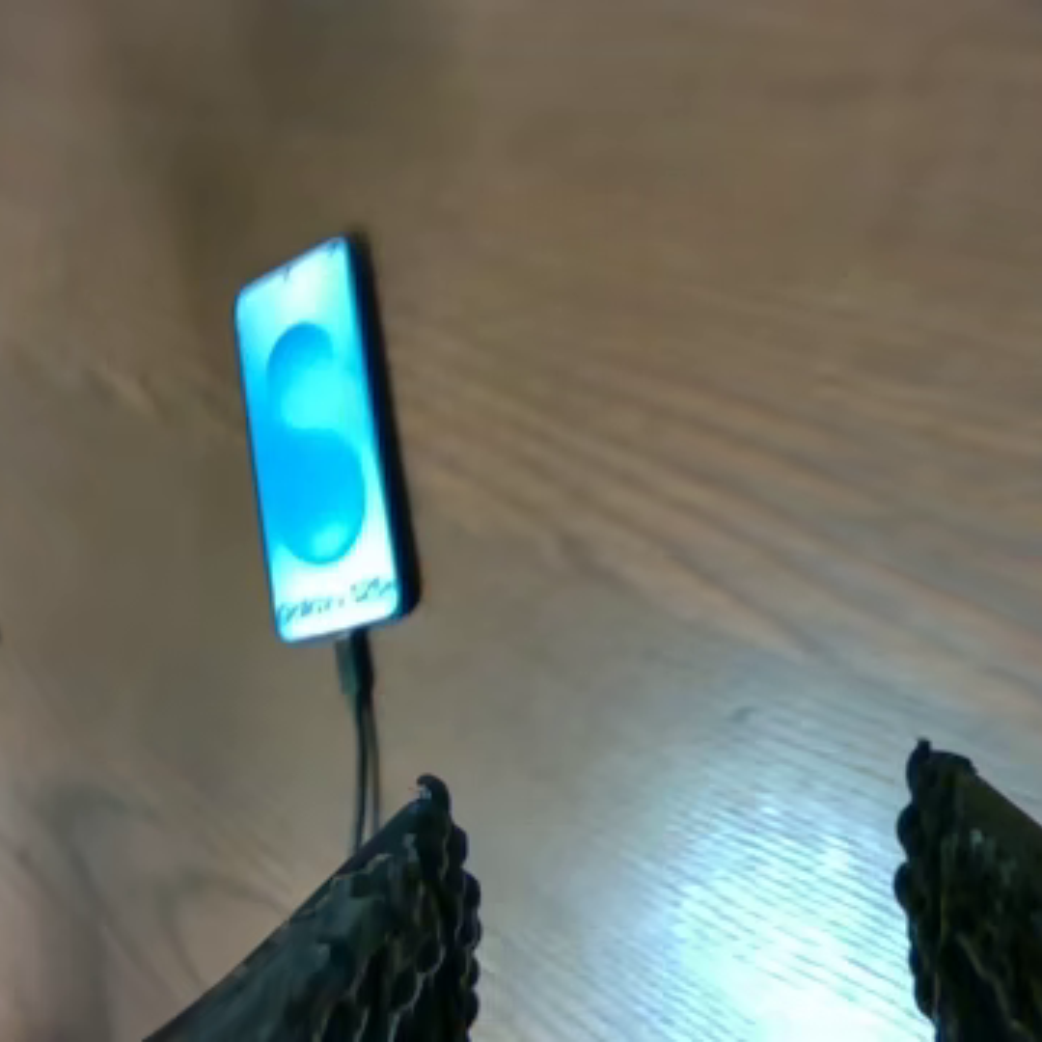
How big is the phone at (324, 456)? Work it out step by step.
True size ≈ 15.5 cm
Opposite edges: (295, 259), (350, 628)
Size in the image = √((350 - 295)² + (628 - 259)²) = 373 px
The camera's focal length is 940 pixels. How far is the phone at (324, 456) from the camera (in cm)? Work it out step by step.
Depth = focal length · true size / size in the image = 940 · 15.5 / 373 = 39.1 cm
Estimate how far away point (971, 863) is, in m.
0.08
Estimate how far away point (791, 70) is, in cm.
29.6
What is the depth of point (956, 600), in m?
0.27
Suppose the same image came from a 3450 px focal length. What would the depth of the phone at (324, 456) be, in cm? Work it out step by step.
Depth = focal length · true size / size in the image = 3450 · 15.5 / 373 = 143.4 cm
